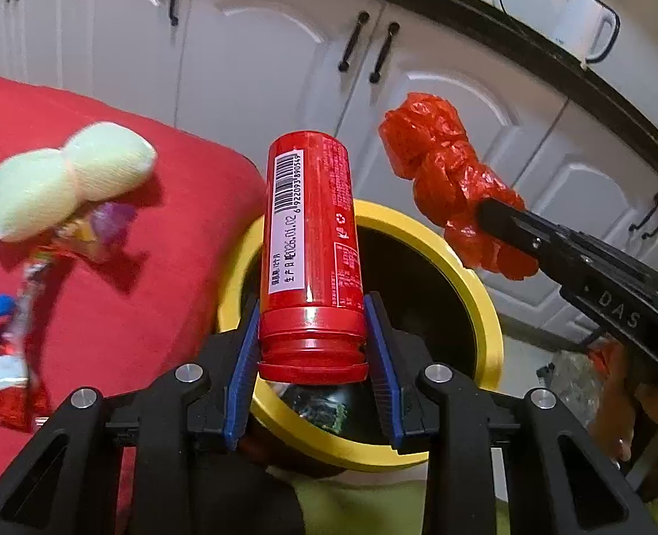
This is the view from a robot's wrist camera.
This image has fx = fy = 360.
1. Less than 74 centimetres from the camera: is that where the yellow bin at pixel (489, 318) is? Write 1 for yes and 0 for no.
1
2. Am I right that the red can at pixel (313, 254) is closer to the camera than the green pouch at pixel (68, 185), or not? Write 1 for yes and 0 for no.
1
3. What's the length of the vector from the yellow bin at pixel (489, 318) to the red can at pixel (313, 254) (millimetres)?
291 millimetres
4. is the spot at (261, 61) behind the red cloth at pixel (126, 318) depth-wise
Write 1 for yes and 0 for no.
1
